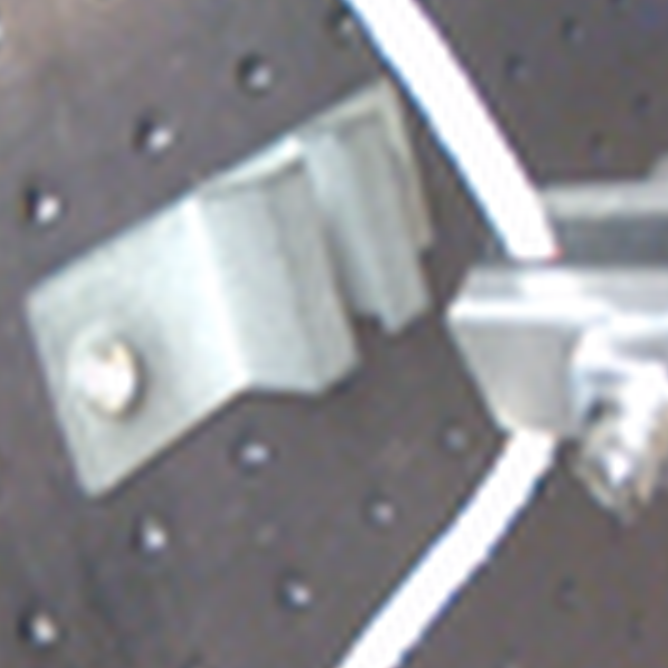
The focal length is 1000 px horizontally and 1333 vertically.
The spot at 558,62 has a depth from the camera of 25.0 cm.
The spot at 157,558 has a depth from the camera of 18.1 cm.
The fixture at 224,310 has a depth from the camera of 18.5 cm.
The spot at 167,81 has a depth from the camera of 18.1 cm.
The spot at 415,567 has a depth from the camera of 22.1 cm.
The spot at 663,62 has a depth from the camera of 28.1 cm.
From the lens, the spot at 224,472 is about 19.0 cm away.
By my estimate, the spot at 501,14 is 23.7 cm from the camera.
